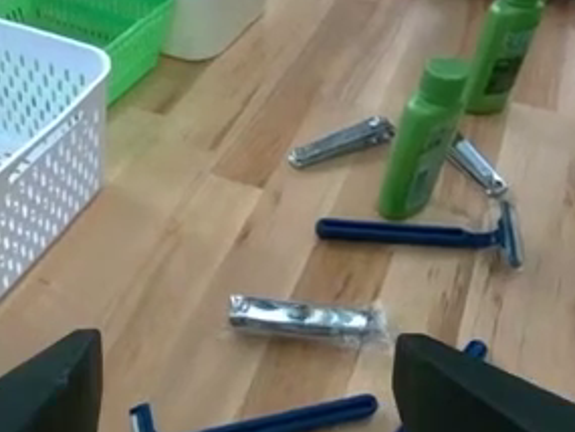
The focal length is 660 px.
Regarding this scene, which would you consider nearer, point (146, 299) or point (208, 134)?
point (146, 299)

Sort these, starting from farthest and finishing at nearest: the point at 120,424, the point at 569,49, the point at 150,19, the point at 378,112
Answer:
the point at 569,49 > the point at 378,112 > the point at 150,19 > the point at 120,424

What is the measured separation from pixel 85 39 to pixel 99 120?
199 mm

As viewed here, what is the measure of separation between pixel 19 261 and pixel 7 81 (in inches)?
5.12

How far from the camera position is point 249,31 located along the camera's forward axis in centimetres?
56.7

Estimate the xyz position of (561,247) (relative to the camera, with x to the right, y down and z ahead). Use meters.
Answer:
(0.159, 0.019, 0.412)

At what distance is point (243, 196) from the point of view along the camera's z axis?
1.357 ft

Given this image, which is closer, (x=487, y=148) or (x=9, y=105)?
(x=9, y=105)

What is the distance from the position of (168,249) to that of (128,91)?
16.5cm

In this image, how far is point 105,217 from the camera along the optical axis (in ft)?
1.27

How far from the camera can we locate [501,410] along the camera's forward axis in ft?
0.26

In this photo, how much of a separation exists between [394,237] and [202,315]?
0.410 feet

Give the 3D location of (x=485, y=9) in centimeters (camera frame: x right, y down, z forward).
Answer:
(17.4, -18.6, 63.4)

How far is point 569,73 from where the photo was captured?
1.844 ft

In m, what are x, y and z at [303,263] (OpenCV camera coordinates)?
(0.008, 0.027, 0.378)

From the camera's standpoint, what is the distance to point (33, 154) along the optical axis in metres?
0.30

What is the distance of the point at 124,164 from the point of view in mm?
424

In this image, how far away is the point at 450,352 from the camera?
3.89 inches

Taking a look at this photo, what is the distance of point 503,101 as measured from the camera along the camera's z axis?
50.9 cm

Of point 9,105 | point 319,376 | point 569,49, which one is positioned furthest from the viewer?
point 569,49

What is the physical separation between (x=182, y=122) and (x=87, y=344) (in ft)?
1.25

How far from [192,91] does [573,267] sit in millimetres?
280

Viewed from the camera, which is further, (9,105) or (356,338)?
(9,105)
